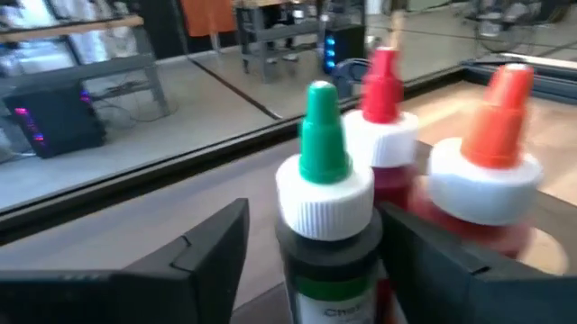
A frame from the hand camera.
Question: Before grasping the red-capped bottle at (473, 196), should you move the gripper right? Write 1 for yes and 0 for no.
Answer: 1

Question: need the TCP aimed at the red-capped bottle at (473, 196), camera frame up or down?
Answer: Direction: up.

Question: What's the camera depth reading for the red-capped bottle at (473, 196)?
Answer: It's 9.7 cm away.

